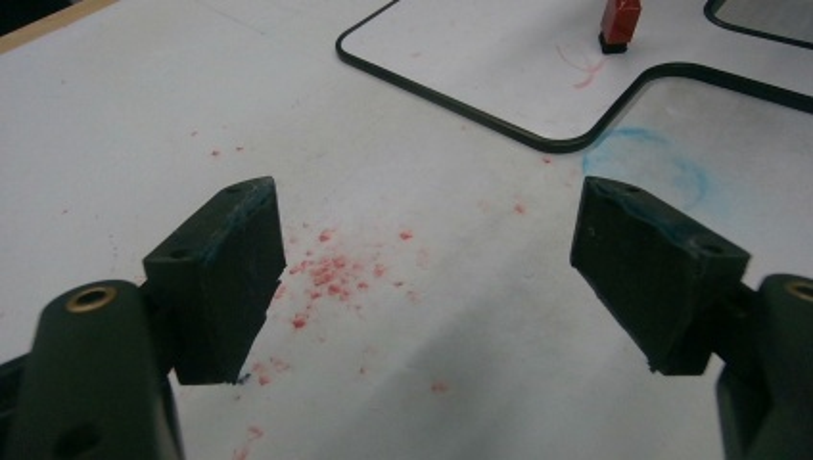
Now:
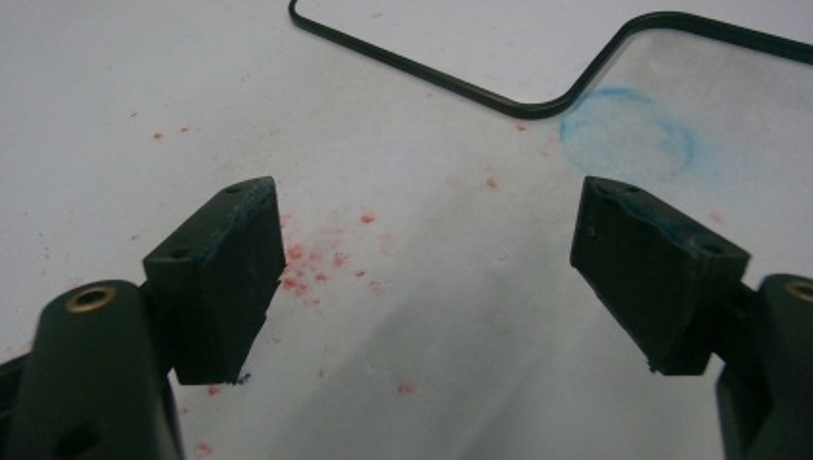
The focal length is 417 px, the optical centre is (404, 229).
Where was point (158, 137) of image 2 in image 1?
[215, 154]
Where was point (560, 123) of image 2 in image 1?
[583, 158]
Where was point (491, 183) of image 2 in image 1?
[519, 208]
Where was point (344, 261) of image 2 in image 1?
[383, 272]
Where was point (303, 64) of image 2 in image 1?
[348, 95]
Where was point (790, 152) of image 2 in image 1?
[796, 192]
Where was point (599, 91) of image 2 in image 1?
[619, 130]
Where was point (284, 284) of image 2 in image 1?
[329, 290]
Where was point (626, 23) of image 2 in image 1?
[645, 71]
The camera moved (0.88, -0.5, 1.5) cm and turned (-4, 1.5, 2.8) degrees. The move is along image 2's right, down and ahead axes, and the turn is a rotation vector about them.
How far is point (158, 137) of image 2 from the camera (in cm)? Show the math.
Match in image 1: (215, 154)
Lens distortion: small
Corrected for the turn = (215, 154) rotated by (4, -1.5, -2.8) degrees = (195, 132)
Shift in x = 195 − 158 = 37 px
Pixels from centre = 195 − 404 = -209 px
Depth = (focal length × move right − pixels from centre × move ahead) / shift = (417 × 0.88 − (-209) × 1.5) / 37 = (366.96 − (-313.5)) / 37 = 680.46 / 37 = 18.4 cm
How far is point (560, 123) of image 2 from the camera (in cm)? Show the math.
Match in image 1: (583, 158)
Lens distortion: small
Corrected for the turn = (583, 158) rotated by (4, -1.5, -2.8) degrees = (568, 120)
Shift in x = 568 − 560 = 8 px, too small to triangulate
Depth by eye ≈ 15.6 cm
